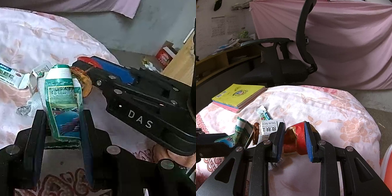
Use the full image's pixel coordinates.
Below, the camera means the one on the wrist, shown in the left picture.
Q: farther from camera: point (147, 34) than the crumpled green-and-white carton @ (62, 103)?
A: Yes.
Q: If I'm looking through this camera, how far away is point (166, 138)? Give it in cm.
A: The camera is 12.4 cm from point (166, 138).
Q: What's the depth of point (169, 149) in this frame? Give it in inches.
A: Maybe 4.9 in.
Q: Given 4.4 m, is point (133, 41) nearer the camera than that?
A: Yes.
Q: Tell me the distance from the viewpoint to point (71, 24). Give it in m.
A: The camera is 0.376 m from point (71, 24).
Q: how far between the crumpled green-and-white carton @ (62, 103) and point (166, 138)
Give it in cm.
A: My estimate is 8.0 cm.
